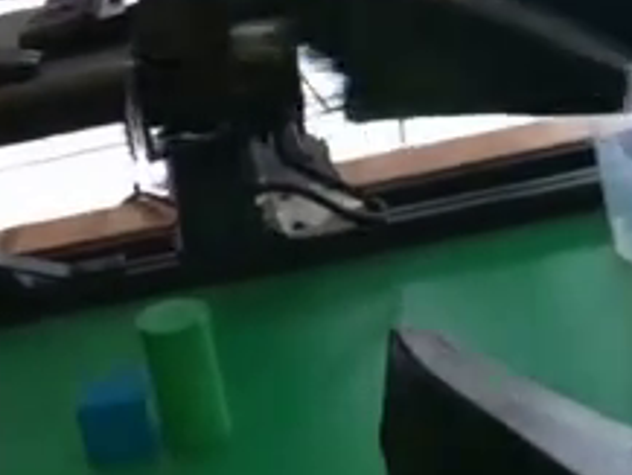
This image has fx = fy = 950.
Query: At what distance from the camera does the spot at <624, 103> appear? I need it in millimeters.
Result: 244 millimeters
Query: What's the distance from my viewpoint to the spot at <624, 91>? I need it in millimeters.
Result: 243 millimeters
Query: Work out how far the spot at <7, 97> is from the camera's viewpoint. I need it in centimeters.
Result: 90.4 centimeters
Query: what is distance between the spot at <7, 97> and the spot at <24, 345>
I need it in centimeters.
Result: 44.3 centimeters
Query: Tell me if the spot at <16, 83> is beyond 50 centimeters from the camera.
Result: yes
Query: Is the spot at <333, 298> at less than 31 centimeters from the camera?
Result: no
